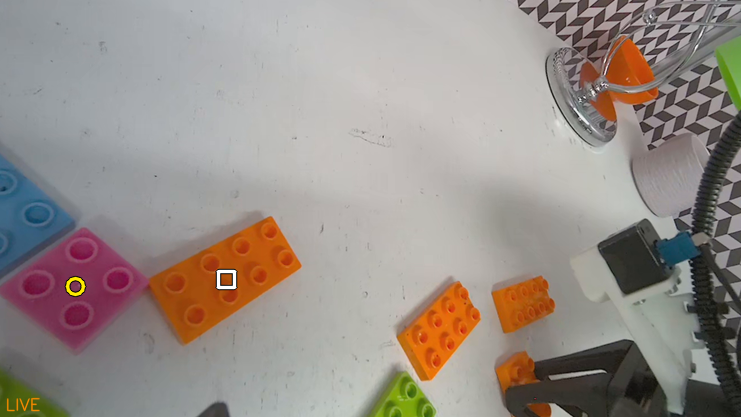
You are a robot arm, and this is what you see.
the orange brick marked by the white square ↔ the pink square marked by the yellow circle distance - 2 inches.
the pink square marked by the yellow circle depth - 6 inches.
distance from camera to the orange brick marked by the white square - 7 inches.
